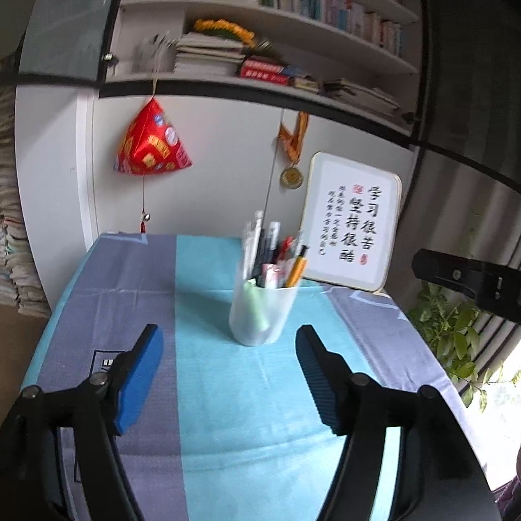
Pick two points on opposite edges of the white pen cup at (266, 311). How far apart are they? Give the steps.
Physical size ≈ 6.7 cm
Opposite edges: (232, 303), (287, 316)
Size in the image = √((287 - 232)² + (316 - 303)²) = 57 px
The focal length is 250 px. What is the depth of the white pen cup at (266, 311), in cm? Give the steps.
Depth = focal length · physical size / size in the image = 250 · 6.7 / 57 = 29.4 cm
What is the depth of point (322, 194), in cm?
42.4
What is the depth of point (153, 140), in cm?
47.5
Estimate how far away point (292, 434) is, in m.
0.205
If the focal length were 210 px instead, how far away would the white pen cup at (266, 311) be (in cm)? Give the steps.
Depth = focal length · physical size / size in the image = 210 · 6.7 / 57 = 24.7 cm
